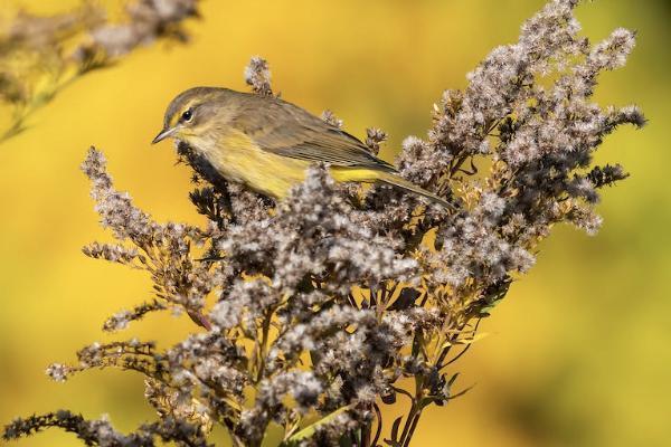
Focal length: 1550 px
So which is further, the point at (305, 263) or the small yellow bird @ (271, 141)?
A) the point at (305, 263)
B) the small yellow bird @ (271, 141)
B
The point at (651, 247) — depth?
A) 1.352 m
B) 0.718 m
B
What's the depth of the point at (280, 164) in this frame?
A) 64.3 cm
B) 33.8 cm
A
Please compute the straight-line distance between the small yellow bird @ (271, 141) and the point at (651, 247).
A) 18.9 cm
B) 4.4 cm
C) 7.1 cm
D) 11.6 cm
A
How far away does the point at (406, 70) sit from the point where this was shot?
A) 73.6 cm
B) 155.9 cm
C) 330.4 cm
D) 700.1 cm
A
